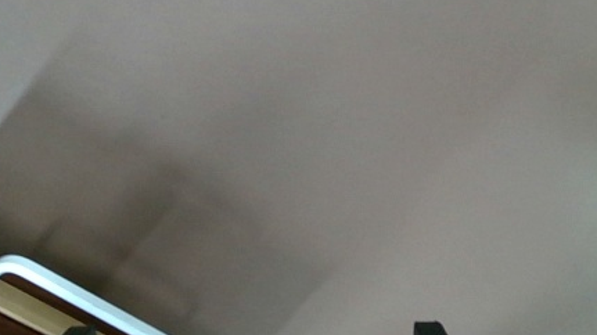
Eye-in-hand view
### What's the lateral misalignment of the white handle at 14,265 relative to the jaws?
left: 18.1 centimetres

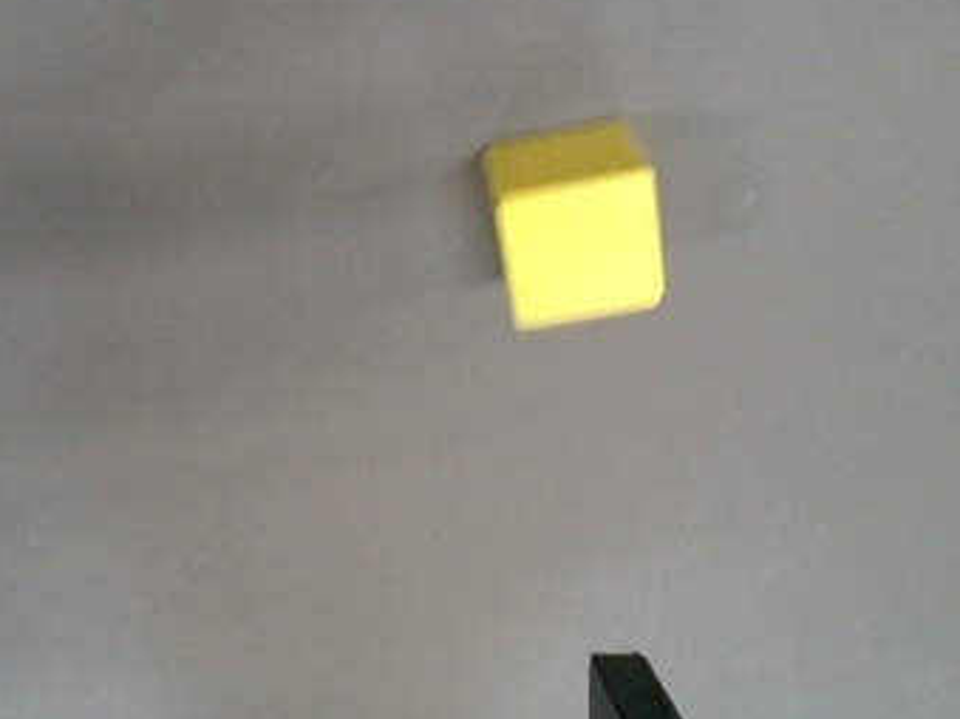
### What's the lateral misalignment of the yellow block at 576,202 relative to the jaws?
right: 8.9 centimetres

